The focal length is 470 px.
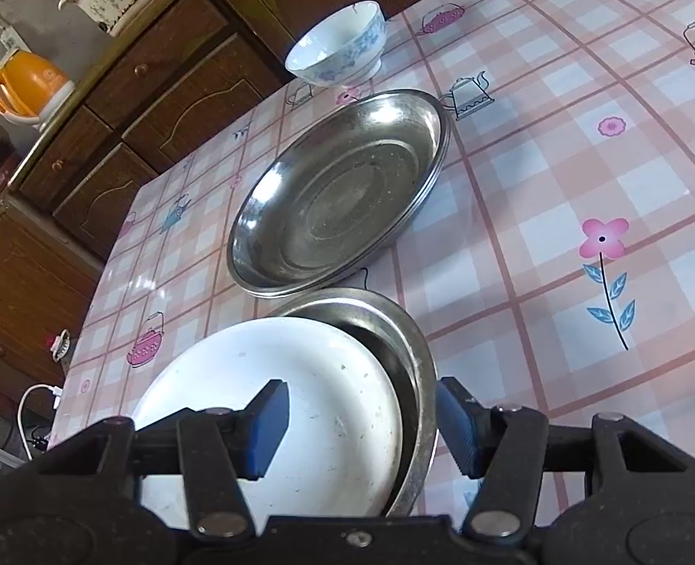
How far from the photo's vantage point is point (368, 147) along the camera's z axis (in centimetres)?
34.9

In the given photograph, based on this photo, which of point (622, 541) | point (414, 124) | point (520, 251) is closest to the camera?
point (622, 541)

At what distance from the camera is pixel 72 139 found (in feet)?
2.566

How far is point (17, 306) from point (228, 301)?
90.9 centimetres

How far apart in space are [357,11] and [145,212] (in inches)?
15.97

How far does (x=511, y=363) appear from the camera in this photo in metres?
0.189

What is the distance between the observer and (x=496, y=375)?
191 mm

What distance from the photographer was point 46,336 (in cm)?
98.7

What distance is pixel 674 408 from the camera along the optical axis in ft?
0.441

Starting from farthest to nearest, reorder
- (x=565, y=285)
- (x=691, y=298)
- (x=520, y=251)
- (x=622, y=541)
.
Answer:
1. (x=520, y=251)
2. (x=565, y=285)
3. (x=691, y=298)
4. (x=622, y=541)

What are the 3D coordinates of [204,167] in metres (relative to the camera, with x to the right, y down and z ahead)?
(-0.184, -0.148, 0.569)

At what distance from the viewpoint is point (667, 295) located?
0.158m

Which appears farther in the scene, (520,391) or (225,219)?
(225,219)

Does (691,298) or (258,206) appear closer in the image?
(691,298)

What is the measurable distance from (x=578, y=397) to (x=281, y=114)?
455 mm

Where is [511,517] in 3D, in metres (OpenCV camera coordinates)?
(0.022, 0.032, 0.055)

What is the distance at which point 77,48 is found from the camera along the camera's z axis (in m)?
1.010

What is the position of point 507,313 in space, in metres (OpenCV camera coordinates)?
(0.073, 0.014, 0.204)

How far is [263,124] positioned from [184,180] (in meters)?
0.146

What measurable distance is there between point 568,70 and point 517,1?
6.05 inches

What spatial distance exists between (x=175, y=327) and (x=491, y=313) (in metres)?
0.289

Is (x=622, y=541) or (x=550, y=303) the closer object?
(x=622, y=541)

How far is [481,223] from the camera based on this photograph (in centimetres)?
24.2
